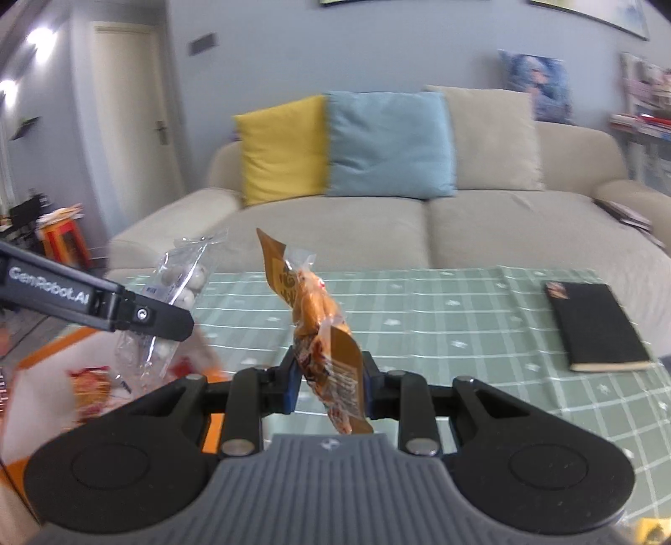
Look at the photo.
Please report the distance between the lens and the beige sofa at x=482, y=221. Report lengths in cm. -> The beige sofa at x=482, y=221 is at a depth of 71.2 centimetres.
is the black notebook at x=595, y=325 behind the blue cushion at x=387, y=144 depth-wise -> no
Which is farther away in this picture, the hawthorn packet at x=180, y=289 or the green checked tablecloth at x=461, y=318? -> Comparing the green checked tablecloth at x=461, y=318 and the hawthorn packet at x=180, y=289, the more distant object is the green checked tablecloth.
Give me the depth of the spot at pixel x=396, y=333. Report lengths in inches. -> From the viewpoint of this photo, the spot at pixel x=396, y=333 is 17.0 inches away.
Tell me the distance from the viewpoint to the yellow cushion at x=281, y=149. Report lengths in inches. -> The estimated depth of the yellow cushion at x=281, y=149 from the camera is 43.7 inches.
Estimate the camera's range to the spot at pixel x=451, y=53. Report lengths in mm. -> In this image, the depth of the spot at pixel x=451, y=53 is roughly 1008 millimetres.
